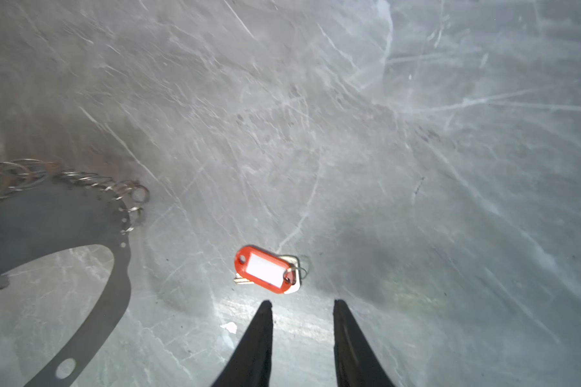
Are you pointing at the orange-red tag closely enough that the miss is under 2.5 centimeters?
no
